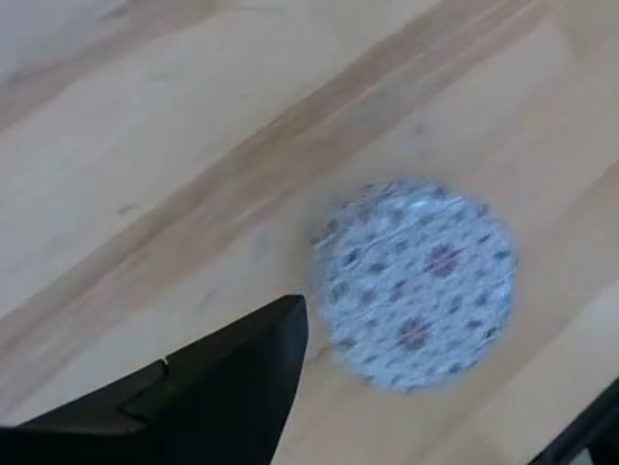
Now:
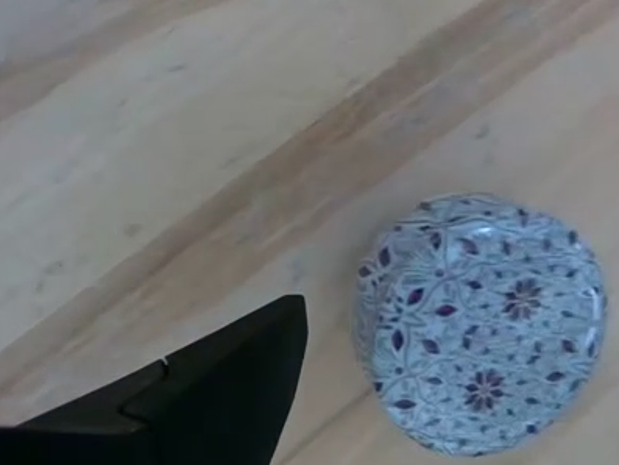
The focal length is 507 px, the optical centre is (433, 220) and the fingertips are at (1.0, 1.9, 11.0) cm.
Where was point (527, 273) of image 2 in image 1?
[445, 239]
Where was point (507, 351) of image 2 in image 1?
[431, 302]
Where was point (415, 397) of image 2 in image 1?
[357, 336]
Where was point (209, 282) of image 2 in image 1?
[189, 253]
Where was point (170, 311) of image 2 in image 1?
[156, 278]
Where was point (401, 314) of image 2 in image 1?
[343, 269]
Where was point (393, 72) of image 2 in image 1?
[341, 78]
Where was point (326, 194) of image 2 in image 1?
[287, 178]
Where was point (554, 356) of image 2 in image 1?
[472, 307]
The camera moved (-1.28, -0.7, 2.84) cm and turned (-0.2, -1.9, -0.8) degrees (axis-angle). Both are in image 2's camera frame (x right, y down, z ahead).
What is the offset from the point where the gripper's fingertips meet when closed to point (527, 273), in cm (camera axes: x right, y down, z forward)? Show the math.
Match in image 1: (445, 239)
Lens distortion: small
Without the rotation = (445, 239) rotated by (0.2, 1.9, 0.8) degrees = (462, 238)
Parallax in x = 462 - 527 = -65 px
Pixels from centre = 462 - 433 = 29 px
Depth = (focal length * move right - pixels from centre * move ahead) / parallax = (507 * (-1.28) - 29 * 2.84) / (-65) = (-648.96 - 82.36) / (-65) = -731.32 / (-65) = 11.3 cm
Right of the camera = (x - centre x) * depth / focal length = (527 - 433) * 11.3 / 507 = 2.1 cm
Down from the camera = (y - centre y) * depth / focal length = (273 - 220) * 11.3 / 507 = 1.2 cm
Offset = (right, down, depth) - fingertips = (2.1, 1.2, 11.3) - (1.0, 1.9, 11.0) = (1.1, -0.7, 0.3) cm
Is that point where the fingertips would close? yes
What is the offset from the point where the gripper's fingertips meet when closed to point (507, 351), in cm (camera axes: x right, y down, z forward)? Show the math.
Match in image 1: (431, 302)
Lens distortion: small
Without the rotation = (431, 302) rotated by (0.2, 1.9, 0.8) degrees = (447, 300)
Parallax in x = 447 - 507 = -60 px
Pixels from centre = 447 - 433 = 14 px
Depth = (focal length * move right - pixels from centre * move ahead) / parallax = (507 * (-1.28) - 14 * 2.84) / (-60) = (-648.96 - 39.76) / (-60) = -688.72 / (-60) = 11.5 cm
Right of the camera = (x - centre x) * depth / focal length = (507 - 433) * 11.5 / 507 = 1.7 cm
Down from the camera = (y - centre y) * depth / focal length = (351 - 220) * 11.5 / 507 = 3.0 cm
Offset = (right, down, depth) - fingertips = (1.7, 3.0, 11.5) - (1.0, 1.9, 11.0) = (0.7, 1.1, 0.5) cm
Is that point where the fingertips would close? maybe
